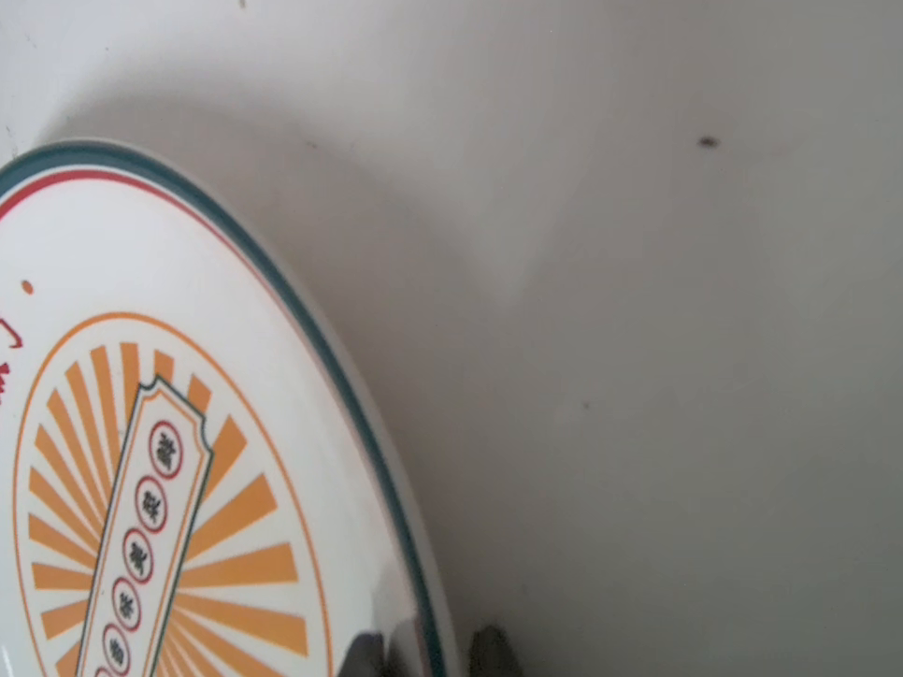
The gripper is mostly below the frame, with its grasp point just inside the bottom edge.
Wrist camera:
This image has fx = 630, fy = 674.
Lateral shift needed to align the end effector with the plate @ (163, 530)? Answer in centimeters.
5.3 centimeters left, approximately.
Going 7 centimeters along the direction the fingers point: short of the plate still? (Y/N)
N
